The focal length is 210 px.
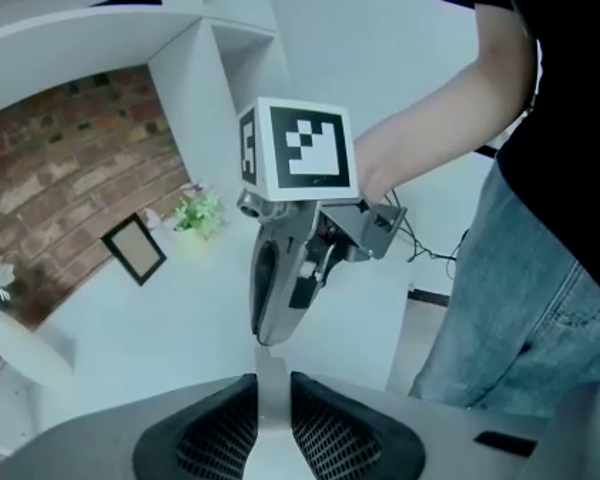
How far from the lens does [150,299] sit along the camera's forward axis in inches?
15.11

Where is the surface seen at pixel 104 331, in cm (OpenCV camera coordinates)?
(-40.6, 18.4, 31.4)

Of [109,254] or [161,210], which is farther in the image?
[161,210]

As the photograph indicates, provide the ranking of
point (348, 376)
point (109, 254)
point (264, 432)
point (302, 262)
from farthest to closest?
point (109, 254) > point (348, 376) > point (302, 262) > point (264, 432)

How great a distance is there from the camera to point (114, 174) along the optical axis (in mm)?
432

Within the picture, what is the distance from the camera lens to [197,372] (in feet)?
0.805

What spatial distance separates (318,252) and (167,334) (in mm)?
317

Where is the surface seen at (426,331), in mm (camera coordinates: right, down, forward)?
(665, 446, 989)

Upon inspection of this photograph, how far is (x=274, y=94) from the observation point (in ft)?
1.969

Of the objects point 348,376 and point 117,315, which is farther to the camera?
point 117,315

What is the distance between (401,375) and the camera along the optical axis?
831 mm

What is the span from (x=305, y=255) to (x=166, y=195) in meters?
0.614

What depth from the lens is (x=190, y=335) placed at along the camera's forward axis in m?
0.301

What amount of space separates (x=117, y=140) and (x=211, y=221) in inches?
13.60

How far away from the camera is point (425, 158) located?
0.172 meters

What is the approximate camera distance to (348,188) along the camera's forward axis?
14.2 cm

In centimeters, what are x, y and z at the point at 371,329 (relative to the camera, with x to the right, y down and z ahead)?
(10.0, 12.0, 27.7)

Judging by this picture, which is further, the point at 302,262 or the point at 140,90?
the point at 140,90

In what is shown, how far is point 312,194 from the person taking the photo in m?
0.131

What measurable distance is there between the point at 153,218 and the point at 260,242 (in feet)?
1.227

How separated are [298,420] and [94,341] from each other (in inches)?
18.97

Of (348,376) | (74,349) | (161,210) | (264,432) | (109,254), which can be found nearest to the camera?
(264,432)

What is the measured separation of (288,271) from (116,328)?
1.409 feet
